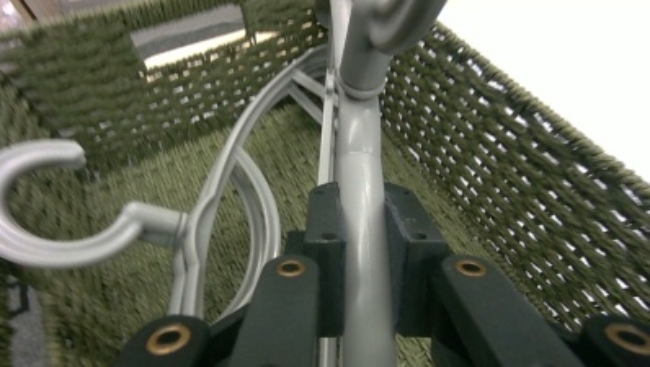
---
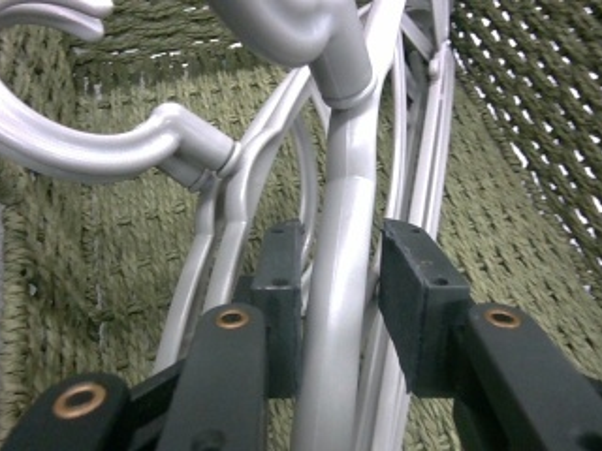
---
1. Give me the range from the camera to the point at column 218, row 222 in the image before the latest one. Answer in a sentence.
I'd estimate 0.265 metres.
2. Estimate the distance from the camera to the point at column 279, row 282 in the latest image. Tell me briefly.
0.079 metres from the camera.
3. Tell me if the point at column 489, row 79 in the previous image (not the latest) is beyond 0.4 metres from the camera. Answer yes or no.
no
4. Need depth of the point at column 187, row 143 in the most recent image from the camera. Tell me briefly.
Somewhere near 0.113 metres.
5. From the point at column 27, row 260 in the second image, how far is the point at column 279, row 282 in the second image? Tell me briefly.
Roughly 0.087 metres in a straight line.
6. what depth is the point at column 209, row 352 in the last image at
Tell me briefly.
Maybe 0.064 metres.
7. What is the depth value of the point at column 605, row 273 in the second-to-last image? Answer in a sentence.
Its depth is about 0.179 metres.
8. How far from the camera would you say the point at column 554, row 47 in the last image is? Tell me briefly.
Somewhere near 0.208 metres.
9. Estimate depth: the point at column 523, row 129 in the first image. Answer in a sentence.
It's 0.190 metres away.
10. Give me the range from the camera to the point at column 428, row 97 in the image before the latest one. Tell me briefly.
Somewhere near 0.250 metres.
